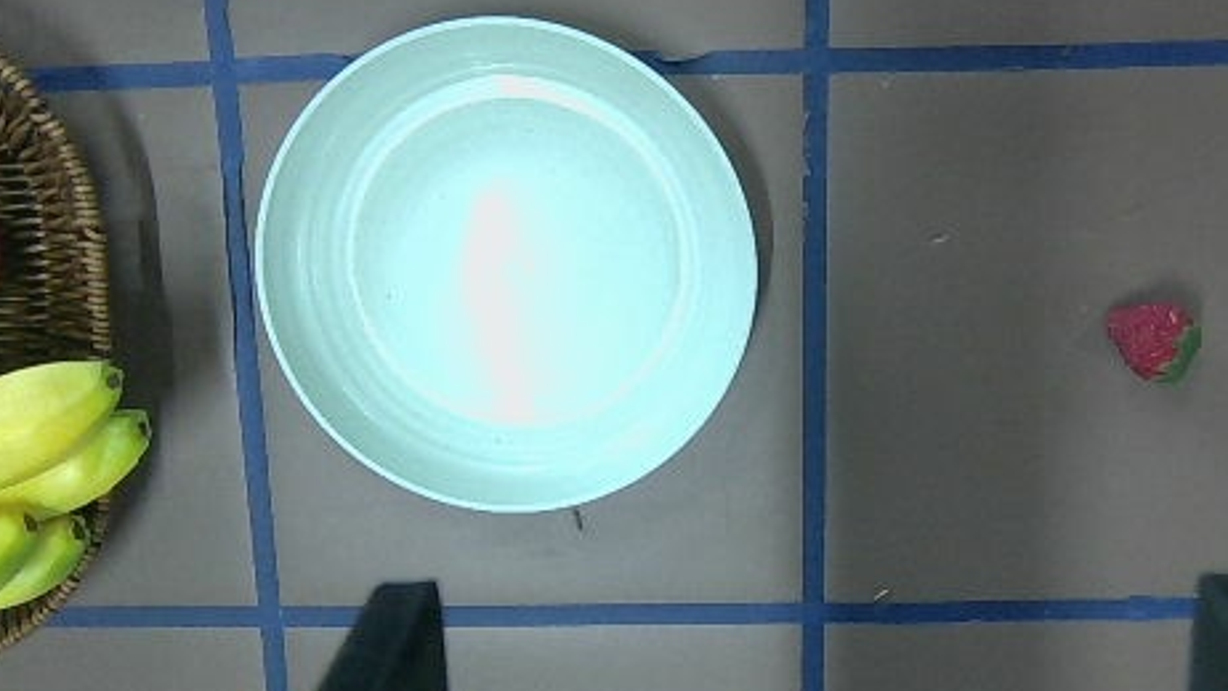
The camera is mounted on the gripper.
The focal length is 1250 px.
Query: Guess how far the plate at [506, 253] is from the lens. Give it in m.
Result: 0.506 metres
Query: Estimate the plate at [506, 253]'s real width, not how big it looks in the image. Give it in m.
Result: 0.198 metres
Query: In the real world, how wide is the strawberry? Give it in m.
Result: 0.032 metres
